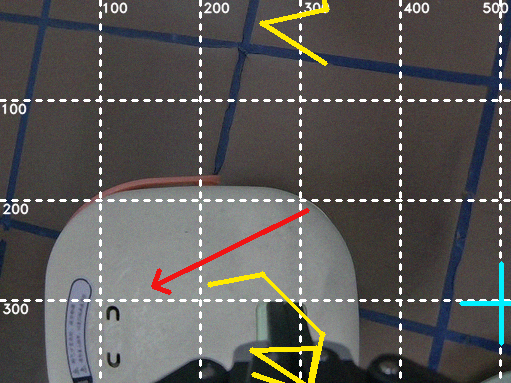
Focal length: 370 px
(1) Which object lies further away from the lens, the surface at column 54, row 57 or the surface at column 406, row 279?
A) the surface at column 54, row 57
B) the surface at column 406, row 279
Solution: A
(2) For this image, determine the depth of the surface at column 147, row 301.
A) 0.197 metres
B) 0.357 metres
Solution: A
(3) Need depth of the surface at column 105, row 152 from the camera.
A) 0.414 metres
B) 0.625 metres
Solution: A
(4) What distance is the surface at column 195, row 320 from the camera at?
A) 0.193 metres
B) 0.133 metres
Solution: A
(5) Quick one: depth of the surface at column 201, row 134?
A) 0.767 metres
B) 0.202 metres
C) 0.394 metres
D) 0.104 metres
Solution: C
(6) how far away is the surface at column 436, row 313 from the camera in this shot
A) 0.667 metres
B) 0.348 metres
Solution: B
